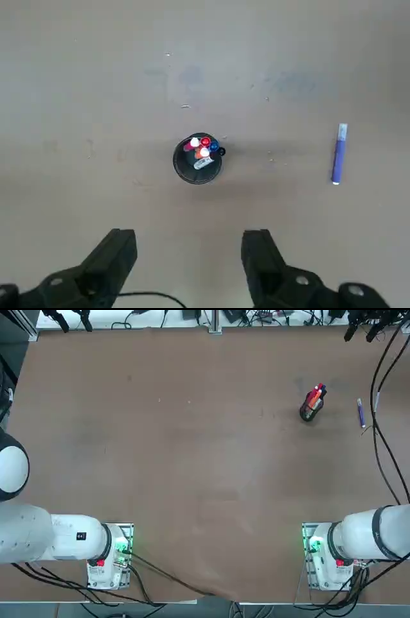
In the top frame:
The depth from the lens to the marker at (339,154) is 52.8 cm.
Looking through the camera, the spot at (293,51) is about 49.7 cm away.
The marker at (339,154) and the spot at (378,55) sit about 20.9 cm from each other.
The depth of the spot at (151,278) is 62.2 cm.
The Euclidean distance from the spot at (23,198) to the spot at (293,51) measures 70.0 cm.
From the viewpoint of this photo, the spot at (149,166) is 56.2 cm away.
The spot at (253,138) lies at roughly 53.7 cm from the camera.
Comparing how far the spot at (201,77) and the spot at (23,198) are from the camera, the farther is the spot at (23,198).
